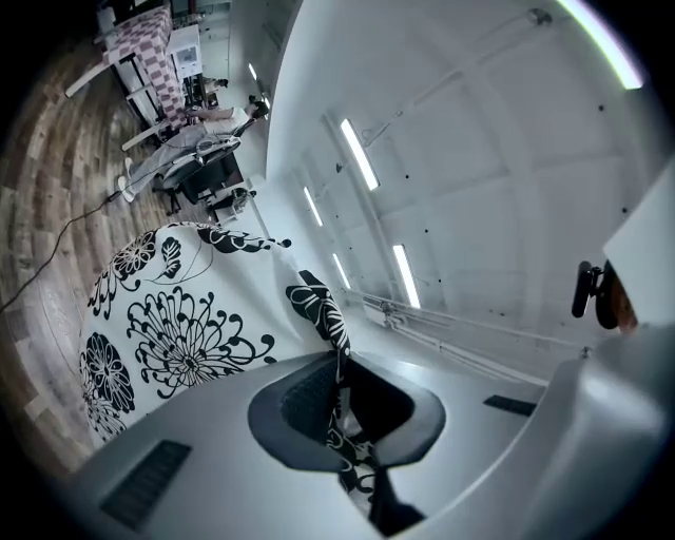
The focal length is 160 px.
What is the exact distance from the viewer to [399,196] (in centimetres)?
290.0

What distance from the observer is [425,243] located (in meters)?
2.90

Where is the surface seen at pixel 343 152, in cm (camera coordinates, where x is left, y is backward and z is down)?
(-8.0, -316.2, -274.3)

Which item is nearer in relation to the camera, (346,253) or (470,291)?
(470,291)

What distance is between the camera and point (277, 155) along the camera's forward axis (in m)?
3.89

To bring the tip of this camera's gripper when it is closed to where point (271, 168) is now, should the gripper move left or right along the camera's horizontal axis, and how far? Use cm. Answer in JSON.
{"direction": "left", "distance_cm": 219.2}

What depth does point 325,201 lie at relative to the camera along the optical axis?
473.7 cm

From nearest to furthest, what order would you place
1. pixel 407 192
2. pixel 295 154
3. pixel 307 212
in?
pixel 407 192
pixel 295 154
pixel 307 212

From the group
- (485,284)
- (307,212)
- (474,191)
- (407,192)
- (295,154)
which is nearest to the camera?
(474,191)

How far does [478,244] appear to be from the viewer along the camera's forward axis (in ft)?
6.72

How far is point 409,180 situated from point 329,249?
12.583 ft

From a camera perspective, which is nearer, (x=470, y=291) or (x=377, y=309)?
(x=470, y=291)

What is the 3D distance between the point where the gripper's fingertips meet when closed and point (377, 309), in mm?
4342

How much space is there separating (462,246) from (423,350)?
2.34 m

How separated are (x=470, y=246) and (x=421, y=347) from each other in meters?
2.40

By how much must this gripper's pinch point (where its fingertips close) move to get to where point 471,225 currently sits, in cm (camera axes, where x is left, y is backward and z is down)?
(-204.4, -190.7, -78.1)

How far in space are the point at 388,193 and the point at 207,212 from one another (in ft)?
16.01

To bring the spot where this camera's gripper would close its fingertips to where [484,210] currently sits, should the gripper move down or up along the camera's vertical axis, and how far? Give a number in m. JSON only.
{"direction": "up", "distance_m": 0.945}

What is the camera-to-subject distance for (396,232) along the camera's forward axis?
340.3cm

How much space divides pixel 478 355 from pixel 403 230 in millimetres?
2762

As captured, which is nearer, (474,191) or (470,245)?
(474,191)

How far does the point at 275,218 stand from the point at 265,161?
6.416 feet

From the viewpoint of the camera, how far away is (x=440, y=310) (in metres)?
3.23

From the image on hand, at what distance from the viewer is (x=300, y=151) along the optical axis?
414.9 centimetres

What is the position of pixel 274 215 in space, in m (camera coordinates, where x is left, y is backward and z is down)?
(2.338, -5.342, -2.026)

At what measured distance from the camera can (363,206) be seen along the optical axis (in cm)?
347.5

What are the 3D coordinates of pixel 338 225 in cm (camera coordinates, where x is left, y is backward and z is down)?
(5.5, -493.9, -148.2)
